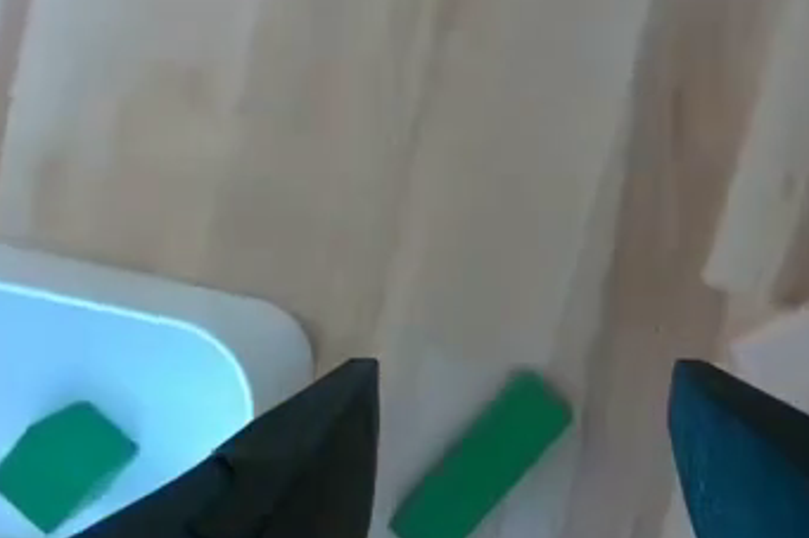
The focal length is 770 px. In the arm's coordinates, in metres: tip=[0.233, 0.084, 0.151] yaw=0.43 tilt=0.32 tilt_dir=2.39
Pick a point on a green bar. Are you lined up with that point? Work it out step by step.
Green bar: pixel (480, 465)
Where the gripper would land: (557, 294)
Gap right in the image ≈ -0.027 m
Gap up in the image ≈ -0.060 m
Image right, in the arm's axes = (cos(yaw), sin(yaw)) = (cos(0.43), sin(0.43)) = (0.909, 0.417)
Image up, in the arm's axes = (-sin(yaw), cos(yaw)) = (-0.417, 0.909)
Move = gap right · image right + gap up · image up = -0.027 · (0.909, 0.417) + (-0.060) · (-0.417, 0.909) = (0.000, -0.066) m
Target = tip + move = (0.233, 0.084) + (0.000, -0.066) = (0.233, 0.018) m
Distance to move = √(0.000² + (-0.066)²) = 0.066 m
Lined up (within 0.02 m)? 0.066 ≥ 0.02, so no
